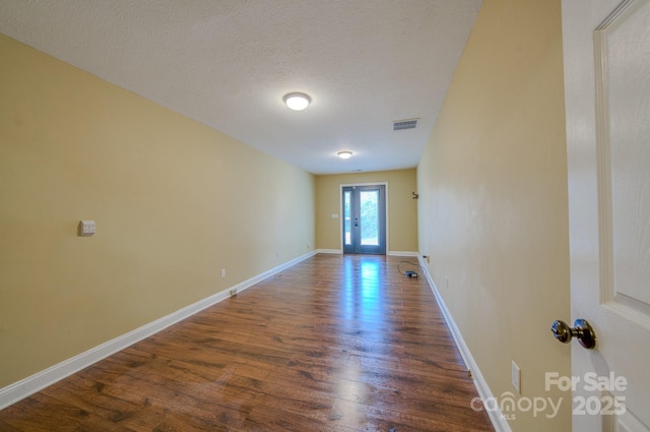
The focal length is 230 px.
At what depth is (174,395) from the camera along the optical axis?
5.08ft

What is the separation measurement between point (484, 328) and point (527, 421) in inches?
20.5

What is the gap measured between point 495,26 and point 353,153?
346 cm

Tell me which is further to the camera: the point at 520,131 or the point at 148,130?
the point at 148,130

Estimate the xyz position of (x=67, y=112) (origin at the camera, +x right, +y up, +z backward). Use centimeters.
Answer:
(-206, 83, -182)

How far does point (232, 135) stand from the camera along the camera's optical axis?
3.50 metres

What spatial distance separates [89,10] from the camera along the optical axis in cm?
139

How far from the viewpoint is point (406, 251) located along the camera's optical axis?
21.2 ft

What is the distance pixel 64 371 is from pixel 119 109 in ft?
7.36

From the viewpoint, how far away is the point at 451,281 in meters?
2.35

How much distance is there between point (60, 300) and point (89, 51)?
75.2 inches

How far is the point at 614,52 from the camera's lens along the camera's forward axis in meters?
0.46

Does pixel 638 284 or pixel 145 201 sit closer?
pixel 638 284

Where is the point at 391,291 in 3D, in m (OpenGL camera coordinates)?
(1.04, -1.17, -3.55)

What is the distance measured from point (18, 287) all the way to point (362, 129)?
365 cm

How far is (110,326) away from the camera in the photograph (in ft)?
6.73

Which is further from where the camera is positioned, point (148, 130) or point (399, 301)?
point (399, 301)

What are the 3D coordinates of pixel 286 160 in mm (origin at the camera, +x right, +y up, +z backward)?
(-857, 1257, -5125)

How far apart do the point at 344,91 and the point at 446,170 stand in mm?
1364

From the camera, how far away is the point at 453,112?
2.13 m

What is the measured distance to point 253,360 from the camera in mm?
1916

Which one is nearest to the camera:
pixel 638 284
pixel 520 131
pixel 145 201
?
pixel 638 284

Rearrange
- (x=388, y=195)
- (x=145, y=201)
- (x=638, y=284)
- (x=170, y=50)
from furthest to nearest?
(x=388, y=195)
(x=145, y=201)
(x=170, y=50)
(x=638, y=284)
